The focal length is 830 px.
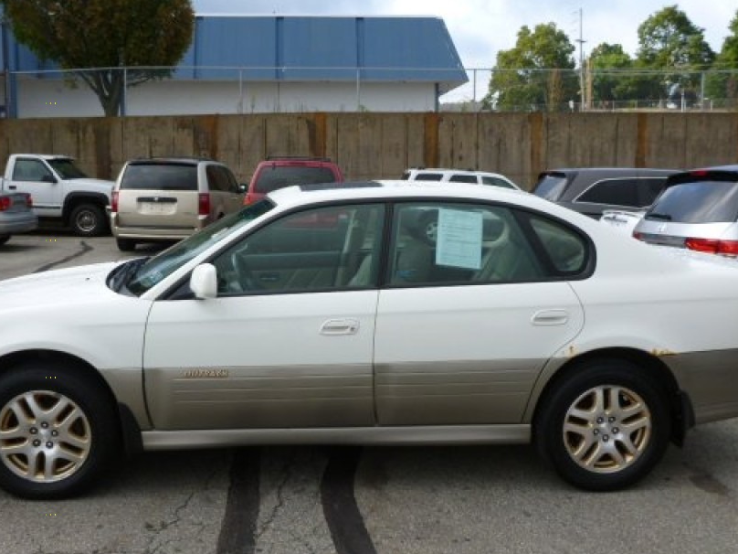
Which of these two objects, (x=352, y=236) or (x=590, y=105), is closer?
(x=352, y=236)

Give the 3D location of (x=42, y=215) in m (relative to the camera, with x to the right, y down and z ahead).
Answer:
(-6.96, -1.31, 17.31)

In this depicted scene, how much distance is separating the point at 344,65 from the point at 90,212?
697 inches

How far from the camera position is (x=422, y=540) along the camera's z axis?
12.1ft

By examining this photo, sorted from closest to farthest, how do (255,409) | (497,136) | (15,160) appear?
1. (255,409)
2. (15,160)
3. (497,136)

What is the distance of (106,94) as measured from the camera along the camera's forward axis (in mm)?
22645

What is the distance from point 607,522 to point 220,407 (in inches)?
74.3

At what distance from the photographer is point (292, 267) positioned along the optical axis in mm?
4209

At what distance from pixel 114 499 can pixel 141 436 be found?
0.35 metres

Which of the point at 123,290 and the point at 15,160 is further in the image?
the point at 15,160

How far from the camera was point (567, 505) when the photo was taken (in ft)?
13.4

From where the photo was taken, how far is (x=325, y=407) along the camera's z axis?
400 centimetres

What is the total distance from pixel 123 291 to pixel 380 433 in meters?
1.48

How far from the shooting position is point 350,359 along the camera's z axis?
3.96m

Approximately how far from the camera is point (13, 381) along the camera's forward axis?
3.85 m

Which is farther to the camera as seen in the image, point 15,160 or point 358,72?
point 358,72

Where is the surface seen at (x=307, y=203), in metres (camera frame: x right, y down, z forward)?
(-0.31, -0.37, 4.19)

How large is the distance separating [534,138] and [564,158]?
0.95 meters

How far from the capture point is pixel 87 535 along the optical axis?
364 cm

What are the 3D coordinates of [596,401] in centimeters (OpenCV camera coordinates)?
(112, 61, 412)

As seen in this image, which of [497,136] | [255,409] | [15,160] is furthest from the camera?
[497,136]

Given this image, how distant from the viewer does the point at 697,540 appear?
373 centimetres

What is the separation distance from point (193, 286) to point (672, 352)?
93.2 inches
